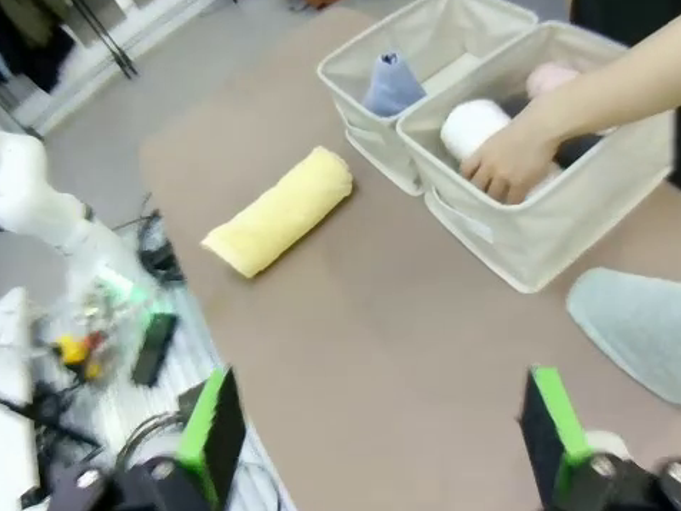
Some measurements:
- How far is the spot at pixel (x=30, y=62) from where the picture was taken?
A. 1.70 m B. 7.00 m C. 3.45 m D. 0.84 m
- C
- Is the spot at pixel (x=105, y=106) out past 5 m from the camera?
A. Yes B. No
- B
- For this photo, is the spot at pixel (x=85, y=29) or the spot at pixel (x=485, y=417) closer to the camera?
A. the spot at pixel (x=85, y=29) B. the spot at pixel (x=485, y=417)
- B
